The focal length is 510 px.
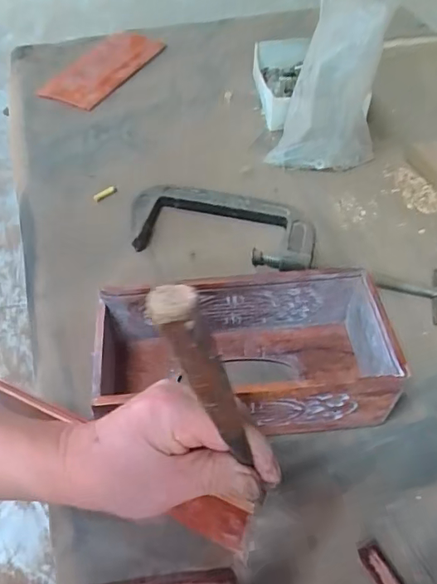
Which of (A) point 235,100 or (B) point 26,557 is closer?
(A) point 235,100

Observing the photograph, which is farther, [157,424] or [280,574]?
[280,574]

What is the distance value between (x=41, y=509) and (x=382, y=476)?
1031 millimetres

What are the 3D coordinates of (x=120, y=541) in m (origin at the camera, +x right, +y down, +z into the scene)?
(-0.083, 0.211, 0.433)

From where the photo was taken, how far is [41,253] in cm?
63.1

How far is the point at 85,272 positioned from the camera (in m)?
0.61

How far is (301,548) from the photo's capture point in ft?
1.41

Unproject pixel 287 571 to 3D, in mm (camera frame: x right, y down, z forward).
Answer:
(56, 226, 417)

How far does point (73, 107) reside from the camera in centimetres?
83.4

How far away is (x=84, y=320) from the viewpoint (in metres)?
0.55

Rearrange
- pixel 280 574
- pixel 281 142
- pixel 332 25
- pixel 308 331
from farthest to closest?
pixel 281 142 > pixel 332 25 > pixel 308 331 > pixel 280 574

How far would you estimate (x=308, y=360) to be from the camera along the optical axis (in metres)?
0.54

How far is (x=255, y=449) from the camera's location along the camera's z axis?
292 mm

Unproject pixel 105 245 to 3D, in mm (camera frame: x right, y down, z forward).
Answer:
(-142, -58, 633)

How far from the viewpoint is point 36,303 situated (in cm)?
58.8

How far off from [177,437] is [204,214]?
1.387ft

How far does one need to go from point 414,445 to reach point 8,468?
365mm

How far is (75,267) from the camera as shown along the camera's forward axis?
2.019ft

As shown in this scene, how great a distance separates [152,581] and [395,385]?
254 millimetres

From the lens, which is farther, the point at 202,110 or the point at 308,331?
the point at 202,110

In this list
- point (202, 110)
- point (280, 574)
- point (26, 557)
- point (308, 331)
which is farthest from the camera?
point (26, 557)

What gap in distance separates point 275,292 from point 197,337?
296 mm

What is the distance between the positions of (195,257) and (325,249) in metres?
0.16
